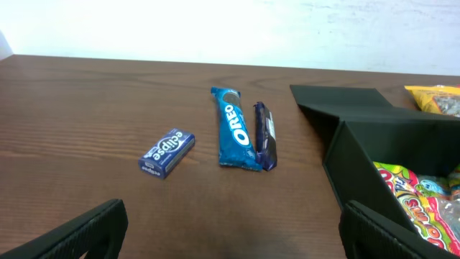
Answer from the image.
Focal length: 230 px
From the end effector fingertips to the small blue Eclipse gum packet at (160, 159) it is 0.22 m.
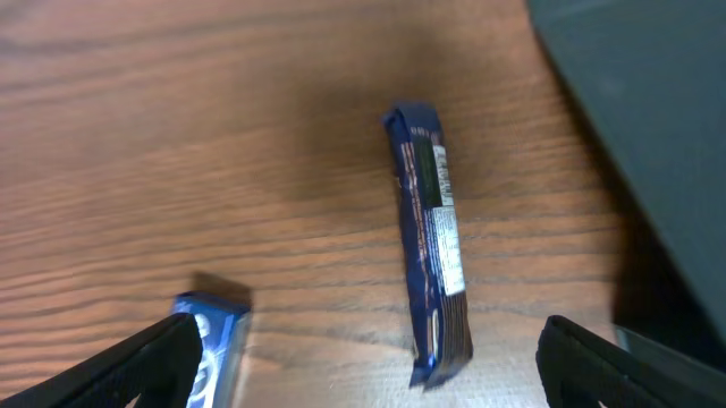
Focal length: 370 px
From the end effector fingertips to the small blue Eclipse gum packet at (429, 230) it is 0.09 m.
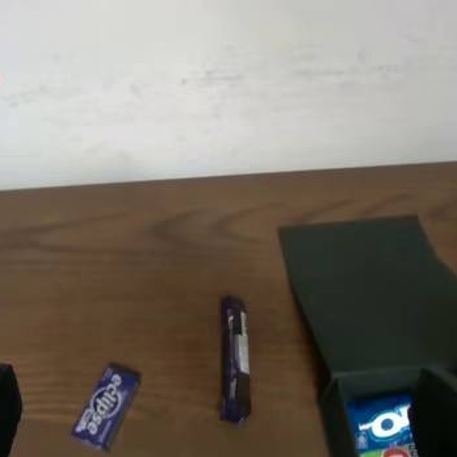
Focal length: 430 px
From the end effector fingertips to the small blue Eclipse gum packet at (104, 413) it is 0.38 m.
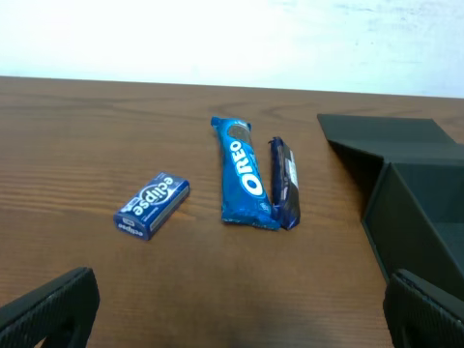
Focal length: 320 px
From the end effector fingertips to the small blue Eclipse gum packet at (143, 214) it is 0.22 m.
